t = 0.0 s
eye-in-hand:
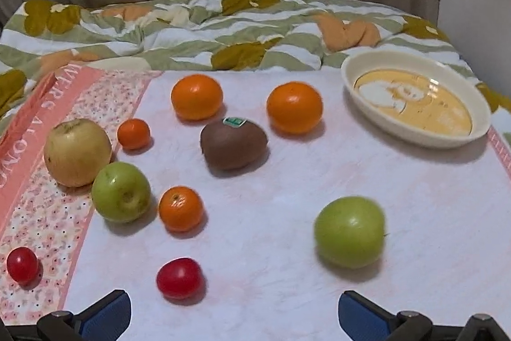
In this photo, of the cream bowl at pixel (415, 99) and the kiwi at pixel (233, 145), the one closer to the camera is the kiwi.
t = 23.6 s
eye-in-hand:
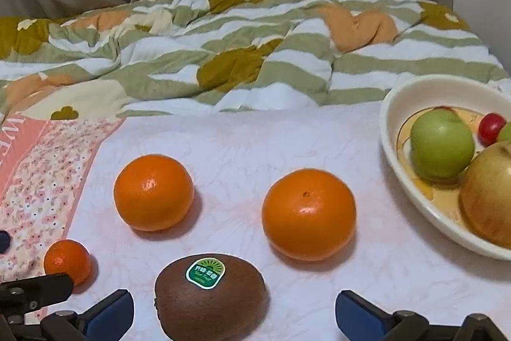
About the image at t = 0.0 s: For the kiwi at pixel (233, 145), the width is 6.2 centimeters.
